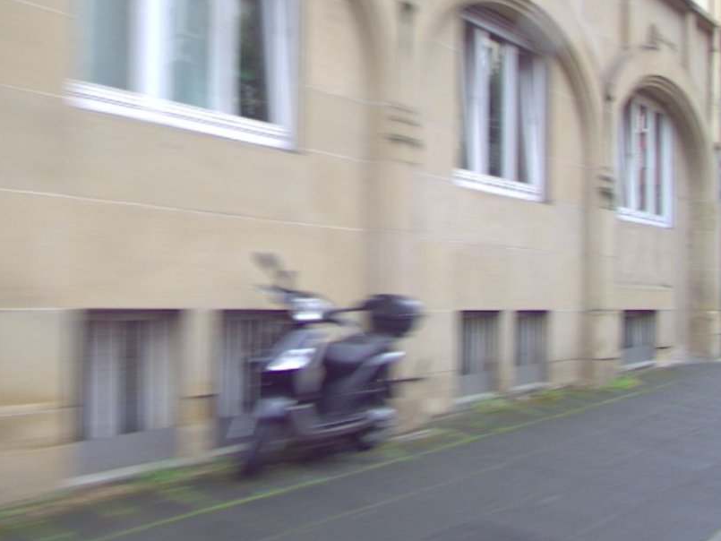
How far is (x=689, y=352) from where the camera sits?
14347 millimetres

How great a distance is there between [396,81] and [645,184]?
25.2 ft

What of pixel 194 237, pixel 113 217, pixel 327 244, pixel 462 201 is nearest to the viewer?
pixel 113 217

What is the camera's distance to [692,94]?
45.1 ft

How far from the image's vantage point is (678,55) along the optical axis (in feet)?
43.0

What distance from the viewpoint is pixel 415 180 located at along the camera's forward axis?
7530 millimetres

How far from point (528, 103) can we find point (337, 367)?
5.22 m

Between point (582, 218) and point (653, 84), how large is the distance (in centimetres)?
226

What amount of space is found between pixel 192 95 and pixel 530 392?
5.02m

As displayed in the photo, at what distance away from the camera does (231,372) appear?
19.4 ft

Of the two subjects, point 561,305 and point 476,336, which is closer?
point 476,336

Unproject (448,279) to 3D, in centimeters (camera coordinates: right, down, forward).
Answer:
(75, 8, 830)

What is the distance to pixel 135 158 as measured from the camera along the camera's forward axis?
205 inches

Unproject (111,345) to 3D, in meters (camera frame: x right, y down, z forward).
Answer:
(-1.51, 0.44, 5.23)

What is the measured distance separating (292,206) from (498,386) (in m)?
3.67

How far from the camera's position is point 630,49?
38.5ft

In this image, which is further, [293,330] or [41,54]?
[293,330]

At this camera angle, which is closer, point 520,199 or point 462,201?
point 462,201

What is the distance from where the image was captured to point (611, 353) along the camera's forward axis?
11.0 meters

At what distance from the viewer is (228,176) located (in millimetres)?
5905

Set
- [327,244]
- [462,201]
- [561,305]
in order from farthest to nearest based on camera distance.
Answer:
[561,305] → [462,201] → [327,244]

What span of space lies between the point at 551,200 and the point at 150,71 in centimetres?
570

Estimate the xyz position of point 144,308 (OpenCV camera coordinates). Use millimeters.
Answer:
(-1326, 228, 5357)
